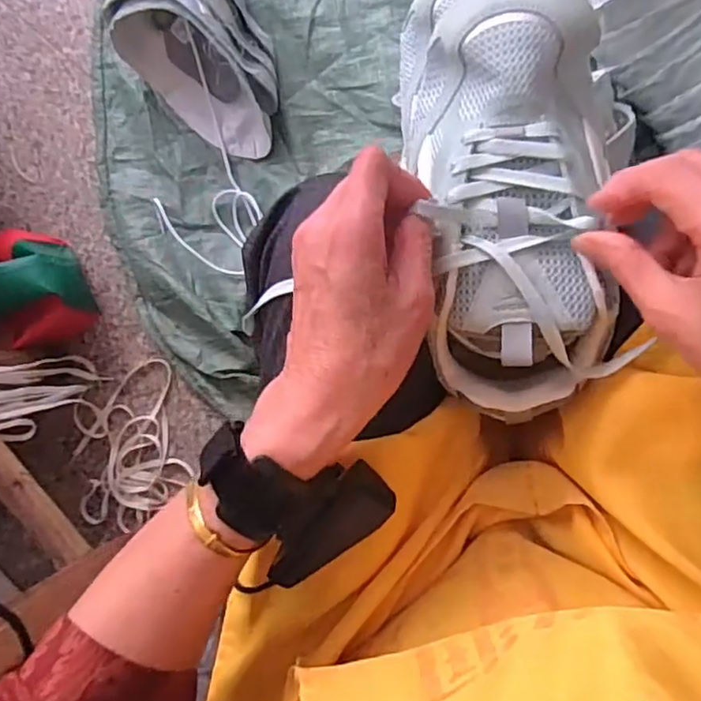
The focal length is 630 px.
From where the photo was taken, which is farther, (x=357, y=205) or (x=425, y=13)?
(x=425, y=13)

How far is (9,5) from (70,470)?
2.215 feet

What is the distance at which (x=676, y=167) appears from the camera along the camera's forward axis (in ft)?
0.854

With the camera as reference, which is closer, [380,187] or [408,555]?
[380,187]

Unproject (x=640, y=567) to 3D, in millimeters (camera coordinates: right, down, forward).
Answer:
(158, 117, 348)

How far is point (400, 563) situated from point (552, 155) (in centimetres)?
23.8

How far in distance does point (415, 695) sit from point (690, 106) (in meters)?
0.624

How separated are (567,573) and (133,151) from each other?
2.489 ft

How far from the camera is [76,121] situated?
87.3cm

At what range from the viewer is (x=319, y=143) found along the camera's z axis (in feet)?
2.626

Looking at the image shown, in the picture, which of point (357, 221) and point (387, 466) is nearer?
point (357, 221)

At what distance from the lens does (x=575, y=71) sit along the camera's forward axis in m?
0.335

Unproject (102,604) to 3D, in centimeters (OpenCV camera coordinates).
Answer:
(-11.1, 11.2, 28.9)

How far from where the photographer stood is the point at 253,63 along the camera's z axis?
28.85 inches

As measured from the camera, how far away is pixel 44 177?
89.7 cm

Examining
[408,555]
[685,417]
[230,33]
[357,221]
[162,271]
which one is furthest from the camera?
[162,271]

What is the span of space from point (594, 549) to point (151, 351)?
2.212 ft

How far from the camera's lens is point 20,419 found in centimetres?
69.9

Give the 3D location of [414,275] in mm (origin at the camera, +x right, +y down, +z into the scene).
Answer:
(31, -37, 302)

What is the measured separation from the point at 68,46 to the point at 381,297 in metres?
0.812

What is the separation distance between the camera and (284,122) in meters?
0.798

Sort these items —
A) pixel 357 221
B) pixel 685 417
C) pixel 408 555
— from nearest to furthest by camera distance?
pixel 357 221 < pixel 685 417 < pixel 408 555

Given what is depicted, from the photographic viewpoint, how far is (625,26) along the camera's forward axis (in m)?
0.626
